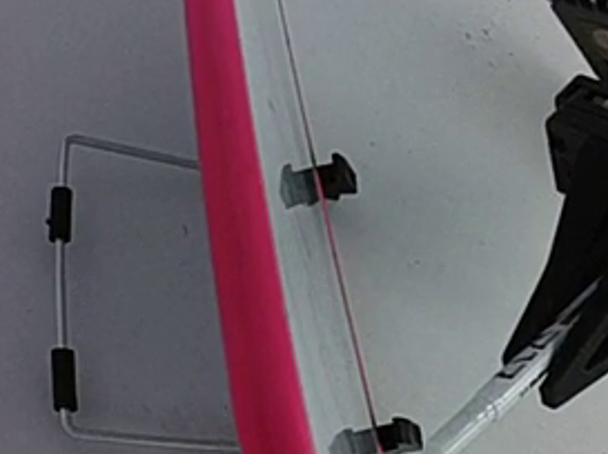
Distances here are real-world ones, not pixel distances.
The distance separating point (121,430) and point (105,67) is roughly 21.6 cm.
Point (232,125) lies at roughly 7.6 cm from the camera.
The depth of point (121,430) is 32.3 cm.
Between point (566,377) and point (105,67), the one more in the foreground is point (566,377).
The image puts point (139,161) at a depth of 40.6 cm.
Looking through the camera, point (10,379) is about 31.4 cm away.
